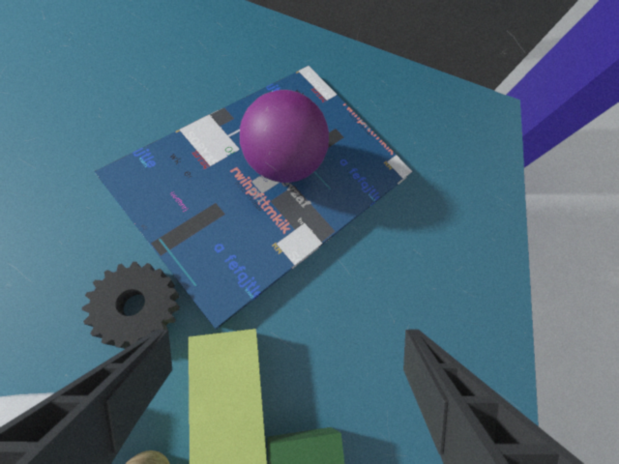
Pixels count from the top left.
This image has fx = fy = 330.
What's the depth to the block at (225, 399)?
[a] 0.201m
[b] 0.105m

a

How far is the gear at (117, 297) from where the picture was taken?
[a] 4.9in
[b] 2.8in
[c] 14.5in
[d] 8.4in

d

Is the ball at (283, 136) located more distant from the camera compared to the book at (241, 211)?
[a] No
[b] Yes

a

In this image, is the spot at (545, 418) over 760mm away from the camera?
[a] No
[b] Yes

b

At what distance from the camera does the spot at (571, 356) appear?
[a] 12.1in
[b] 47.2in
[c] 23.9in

b

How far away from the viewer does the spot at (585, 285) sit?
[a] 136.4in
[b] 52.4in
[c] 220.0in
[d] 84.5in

b

